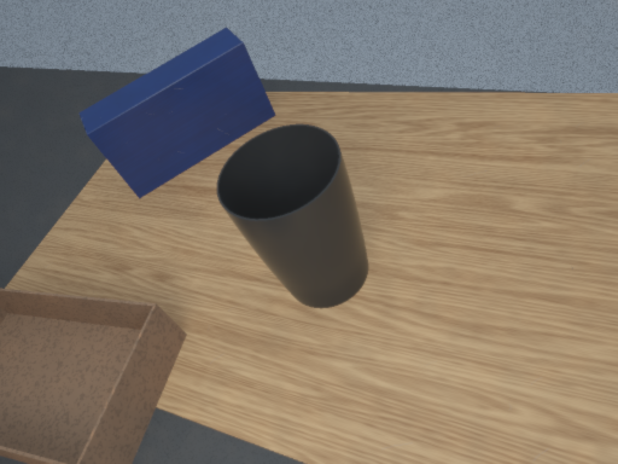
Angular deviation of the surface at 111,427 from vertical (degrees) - 0°
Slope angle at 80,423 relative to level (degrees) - 0°
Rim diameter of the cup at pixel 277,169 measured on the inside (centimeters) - 8.0 cm
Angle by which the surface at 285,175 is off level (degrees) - 87°
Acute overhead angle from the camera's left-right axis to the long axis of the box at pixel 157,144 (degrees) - 29°
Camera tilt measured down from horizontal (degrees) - 47°
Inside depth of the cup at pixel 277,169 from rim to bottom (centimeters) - 11.2 cm
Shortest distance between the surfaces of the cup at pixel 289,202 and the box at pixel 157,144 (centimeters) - 17.2 cm
